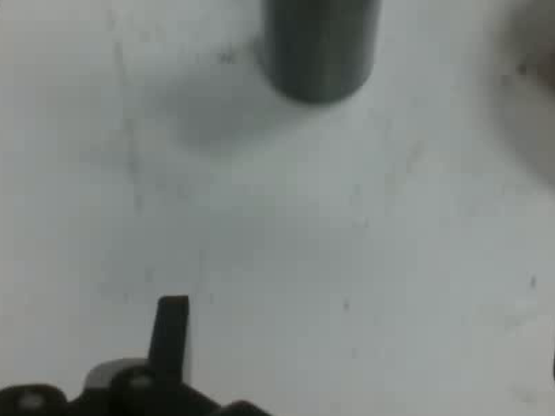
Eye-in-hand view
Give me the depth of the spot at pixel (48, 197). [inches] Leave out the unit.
17.4
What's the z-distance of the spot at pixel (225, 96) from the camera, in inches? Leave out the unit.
18.3
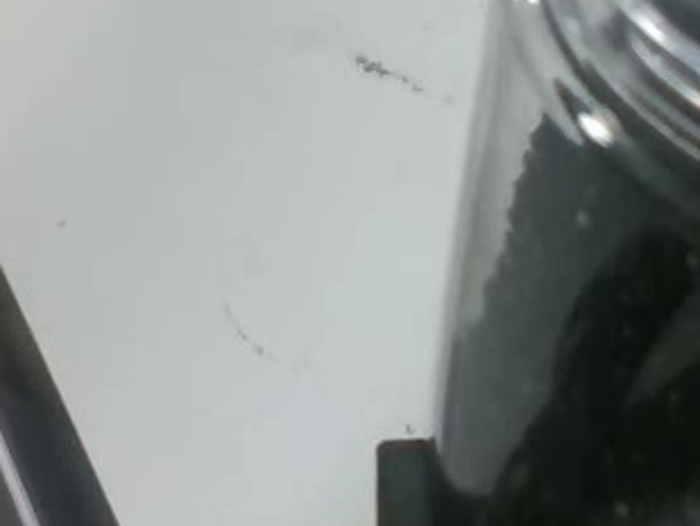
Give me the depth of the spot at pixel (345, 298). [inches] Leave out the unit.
19.5
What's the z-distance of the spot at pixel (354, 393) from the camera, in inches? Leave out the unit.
19.1
